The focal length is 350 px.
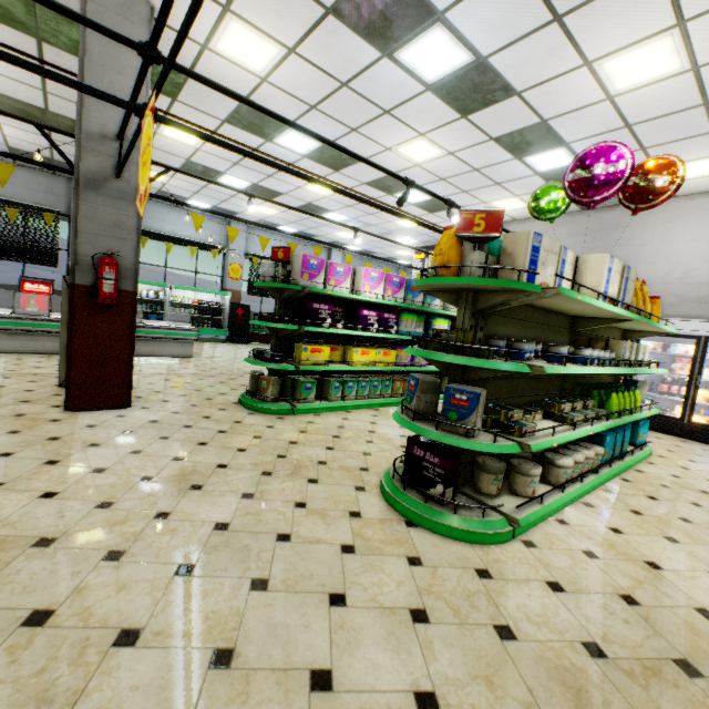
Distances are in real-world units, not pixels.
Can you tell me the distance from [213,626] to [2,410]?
4.28 meters

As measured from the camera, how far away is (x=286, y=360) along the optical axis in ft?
18.9

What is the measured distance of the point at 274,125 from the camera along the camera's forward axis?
674cm

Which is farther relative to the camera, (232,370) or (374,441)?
(232,370)

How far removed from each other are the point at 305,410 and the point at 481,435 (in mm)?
3228

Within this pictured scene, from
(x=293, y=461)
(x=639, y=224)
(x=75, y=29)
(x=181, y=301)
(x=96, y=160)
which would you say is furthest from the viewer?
(x=181, y=301)

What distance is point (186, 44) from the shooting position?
16.0 feet

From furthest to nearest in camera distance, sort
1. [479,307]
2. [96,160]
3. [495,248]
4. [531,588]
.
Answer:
1. [96,160]
2. [495,248]
3. [479,307]
4. [531,588]

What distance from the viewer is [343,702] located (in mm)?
1416

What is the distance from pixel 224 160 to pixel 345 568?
30.7ft

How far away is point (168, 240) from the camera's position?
1340 cm

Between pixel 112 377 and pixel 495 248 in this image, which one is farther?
pixel 112 377

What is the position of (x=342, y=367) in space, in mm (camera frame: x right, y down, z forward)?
(-191, 209, 5809)

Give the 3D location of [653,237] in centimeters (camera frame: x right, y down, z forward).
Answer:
(676, -265, 802)

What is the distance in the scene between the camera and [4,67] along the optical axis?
588 cm

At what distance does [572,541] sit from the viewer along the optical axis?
110 inches

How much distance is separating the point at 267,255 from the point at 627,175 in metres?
14.2

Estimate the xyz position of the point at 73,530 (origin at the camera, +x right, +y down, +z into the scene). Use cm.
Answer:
(-177, 111, 224)

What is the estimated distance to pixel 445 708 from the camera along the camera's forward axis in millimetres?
1440

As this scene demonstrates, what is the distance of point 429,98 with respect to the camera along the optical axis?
5.41m

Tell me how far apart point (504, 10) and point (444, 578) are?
17.9ft

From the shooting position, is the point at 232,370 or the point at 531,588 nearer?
the point at 531,588

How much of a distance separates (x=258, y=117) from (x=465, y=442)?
6.87 metres
